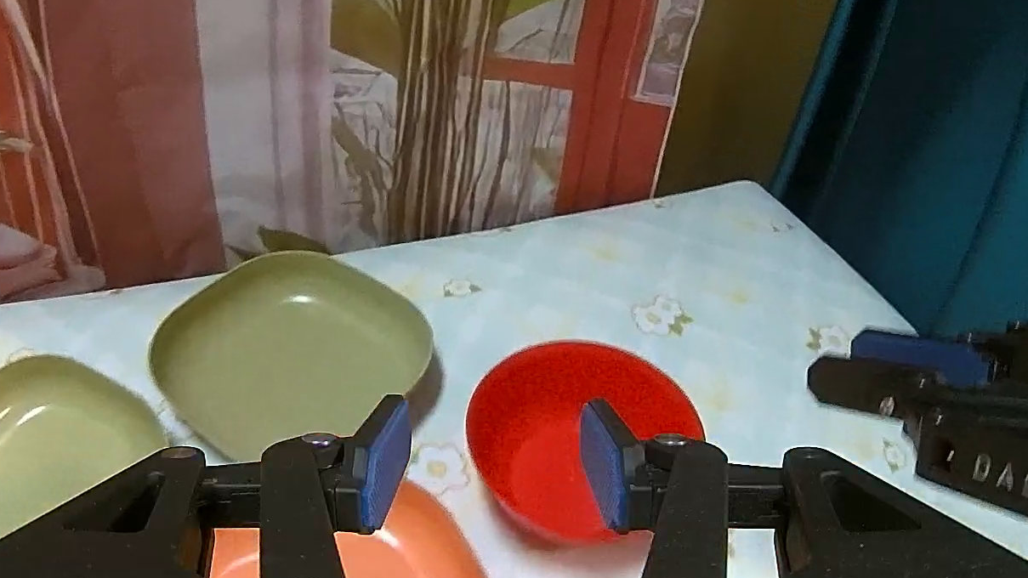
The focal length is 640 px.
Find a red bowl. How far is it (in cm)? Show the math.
Pixel: (548, 416)
Opposite edges: (506, 510), (635, 355)
Size in the image = sqrt((635 - 506)^2 + (510 - 355)^2) = 202 px
Actual size: about 10.4 cm
Depth = focal length * actual size / size in the image = 640 * 10.4 / 202 = 33.0 cm
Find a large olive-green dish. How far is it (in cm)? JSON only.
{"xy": [292, 340], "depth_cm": 36.7}
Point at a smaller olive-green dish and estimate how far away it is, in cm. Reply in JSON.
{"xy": [27, 450], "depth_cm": 27.1}
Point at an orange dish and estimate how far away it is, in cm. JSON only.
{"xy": [428, 545], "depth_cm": 26.9}
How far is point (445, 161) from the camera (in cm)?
50.4
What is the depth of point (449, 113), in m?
0.47
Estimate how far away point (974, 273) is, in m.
0.39
